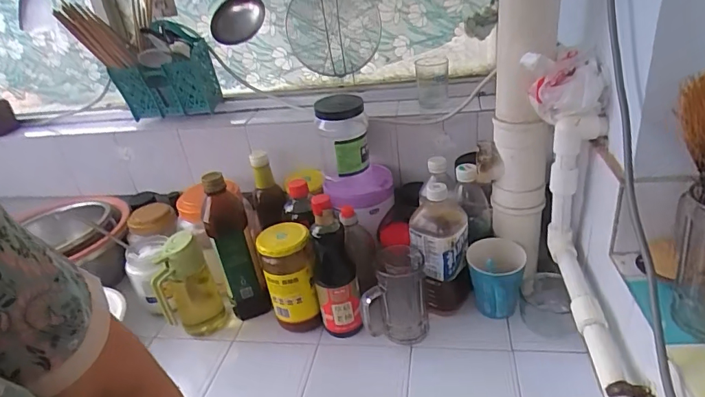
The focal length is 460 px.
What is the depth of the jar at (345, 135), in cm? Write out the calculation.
Edges: (337, 94), (350, 176)
Physical span ≈ 14.7 cm
Span in pixels = √((350 - 337)² + (176 - 94)²) = 83 px
Distance = focal length · physical span / span in pixels = 460 · 14.7 / 83 = 81.5 cm
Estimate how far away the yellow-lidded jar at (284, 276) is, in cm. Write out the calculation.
Edges: (279, 223), (298, 331)
Physical span ≈ 18.2 cm
Span in pixels = √((298 - 279)² + (331 - 223)²) = 110 px
Distance = focal length · physical span / span in pixels = 460 · 18.2 / 110 = 76.1 cm
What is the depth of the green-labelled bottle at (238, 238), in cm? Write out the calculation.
Edges: (212, 171), (254, 317)
Physical span ≈ 26.0 cm
Span in pixels = √((254 - 212)² + (317 - 171)²) = 152 px
Distance = focal length · physical span / span in pixels = 460 · 26.0 / 152 = 78.7 cm
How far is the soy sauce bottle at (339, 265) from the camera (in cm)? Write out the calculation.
Edges: (320, 194), (346, 337)
Physical span ≈ 22.2 cm
Span in pixels = √((346 - 320)² + (337 - 194)²) = 145 px
Distance = focal length · physical span / span in pixels = 460 · 22.2 / 145 = 70.4 cm
